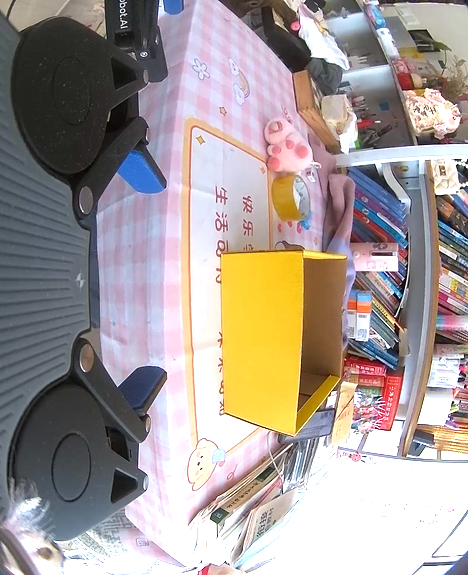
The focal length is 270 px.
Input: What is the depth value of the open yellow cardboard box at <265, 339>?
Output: 32.4cm, roughly.
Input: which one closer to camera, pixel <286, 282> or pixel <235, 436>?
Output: It's pixel <286, 282>.
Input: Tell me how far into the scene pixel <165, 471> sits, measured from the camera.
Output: Pixel <165, 471> sits about 29.8cm away.
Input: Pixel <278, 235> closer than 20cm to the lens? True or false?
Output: False
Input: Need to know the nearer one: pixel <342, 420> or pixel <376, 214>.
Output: Closer: pixel <342, 420>
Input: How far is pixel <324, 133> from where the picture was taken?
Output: Depth: 67.7cm.
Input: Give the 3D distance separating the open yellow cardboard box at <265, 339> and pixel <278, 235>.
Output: About 23.6cm, straight-line.
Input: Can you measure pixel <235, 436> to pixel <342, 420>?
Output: Around 37.8cm, point to point.
